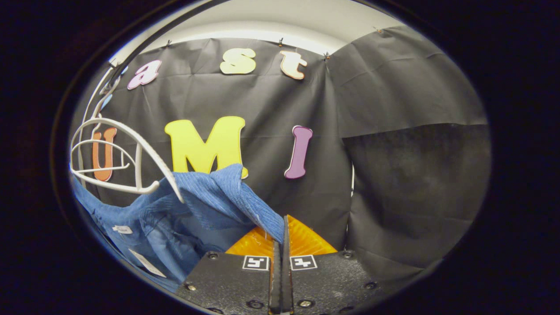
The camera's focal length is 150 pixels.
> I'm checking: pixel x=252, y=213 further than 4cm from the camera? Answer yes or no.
yes
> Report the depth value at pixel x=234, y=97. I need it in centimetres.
54.2cm
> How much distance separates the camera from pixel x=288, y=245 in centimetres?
7.9cm
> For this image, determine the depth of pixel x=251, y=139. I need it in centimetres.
57.1cm
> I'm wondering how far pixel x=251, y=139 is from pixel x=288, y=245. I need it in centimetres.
53.0cm
